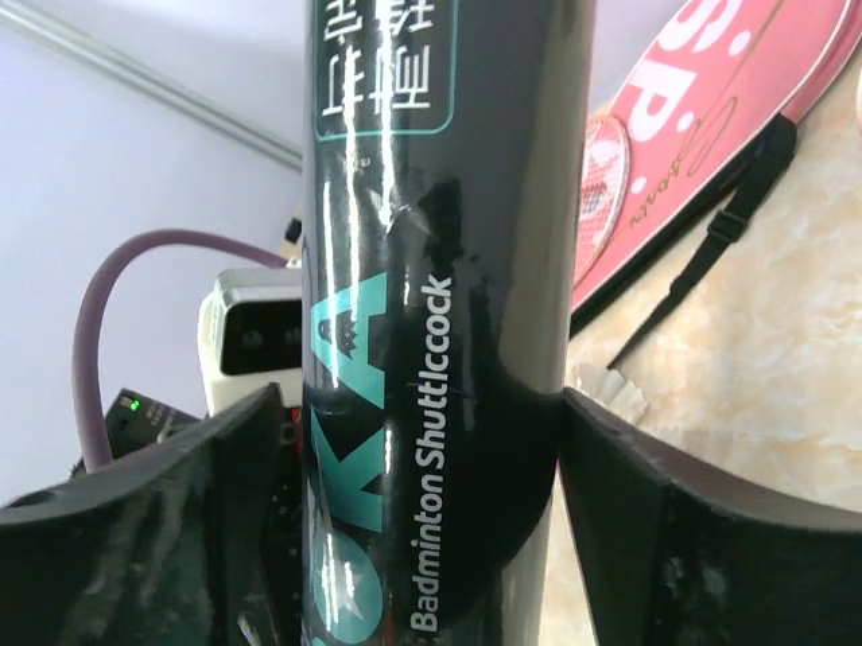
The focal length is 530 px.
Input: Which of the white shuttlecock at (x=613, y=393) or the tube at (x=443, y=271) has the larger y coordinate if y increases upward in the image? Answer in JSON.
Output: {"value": "the tube"}
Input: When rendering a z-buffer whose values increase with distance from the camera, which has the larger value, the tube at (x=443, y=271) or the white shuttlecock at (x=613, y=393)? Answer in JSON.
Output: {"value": "the white shuttlecock"}
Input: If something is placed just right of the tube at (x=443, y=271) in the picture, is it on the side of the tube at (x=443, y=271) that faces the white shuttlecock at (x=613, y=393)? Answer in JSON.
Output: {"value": "yes"}
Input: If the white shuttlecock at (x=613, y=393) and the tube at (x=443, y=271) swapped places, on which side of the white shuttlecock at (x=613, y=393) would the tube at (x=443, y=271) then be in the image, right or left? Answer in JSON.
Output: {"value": "right"}
